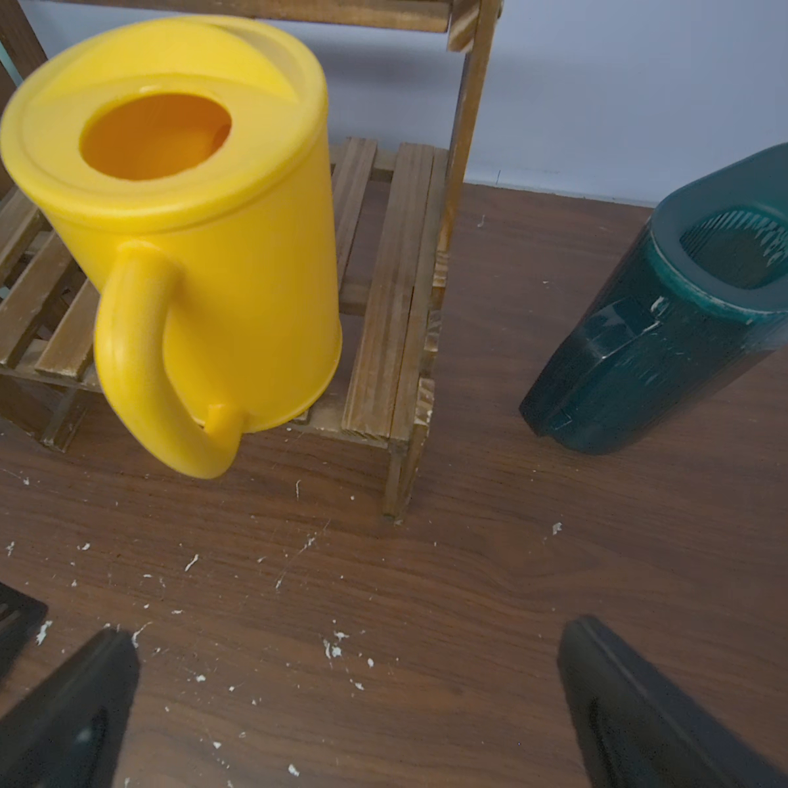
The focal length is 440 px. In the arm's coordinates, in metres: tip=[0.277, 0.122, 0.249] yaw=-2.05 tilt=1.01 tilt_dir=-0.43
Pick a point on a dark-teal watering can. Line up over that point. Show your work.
Dark-teal watering can: pixel (769, 239)
Going straight down, the gripper lands at: (365, 671)
Error right in the picture: about 0.221 m
Error up in the picture: about 0.181 m
Picture right, in the arm's axes = (cos(yaw), sin(yaw)) = (cos(-2.05), sin(-2.05)) = (-0.461, -0.887)
Picture up, in the arm's axes = (-sin(yaw), cos(yaw)) = (0.887, -0.461)
Move = error right * picture right + error up * picture up = 0.221 * (-0.461, -0.887) + 0.181 * (0.887, -0.461) = (0.059, -0.279) m
Target = tip + move = (0.277, 0.122) + (0.059, -0.279) = (0.336, -0.157) m
Length of the move = sqrt(0.059^2 + (-0.279)^2) = 0.285 m
Already lined up (within 0.02 m)? 0.285 >= 0.02, so no
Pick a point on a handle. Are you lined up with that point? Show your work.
Handle: pixel (196, 450)
Going straight down, the gripper lands at: (365, 671)
Error right in the picture: about -0.050 m
Error up in the picture: about 0.056 m
Picture right, in the arm's axes = (cos(yaw), sin(yaw)) = (cos(-2.05), sin(-2.05)) = (-0.461, -0.887)
Picture up, in the arm's axes = (-sin(yaw), cos(yaw)) = (0.887, -0.461)
Move = error right * picture right + error up * picture up = -0.050 * (-0.461, -0.887) + 0.056 * (0.887, -0.461) = (0.073, 0.019) m
Target = tip + move = (0.277, 0.122) + (0.073, 0.019) = (0.350, 0.141) m
Length of the move = sqrt(0.073^2 + 0.019^2) = 0.075 m
Lined up (within 0.02 m)? 0.075 >= 0.02, so no
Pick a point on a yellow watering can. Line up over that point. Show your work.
Yellow watering can: pixel (175, 253)
Going straight down, the gripper lands at: (365, 671)
Error right in the picture: about -0.042 m
Error up in the picture: about 0.087 m
Picture right, in the arm's axes = (cos(yaw), sin(yaw)) = (cos(-2.05), sin(-2.05)) = (-0.461, -0.887)
Picture up, in the arm's axes = (-sin(yaw), cos(yaw)) = (0.887, -0.461)
Move = error right * picture right + error up * picture up = -0.042 * (-0.461, -0.887) + 0.087 * (0.887, -0.461) = (0.097, -0.003) m
Target = tip + move = (0.277, 0.122) + (0.097, -0.003) = (0.374, 0.119) m
Length of the move = sqrt(0.097^2 + (-0.003)^2) = 0.097 m
Already lined up (within 0.02 m)? 0.097 >= 0.02, so no
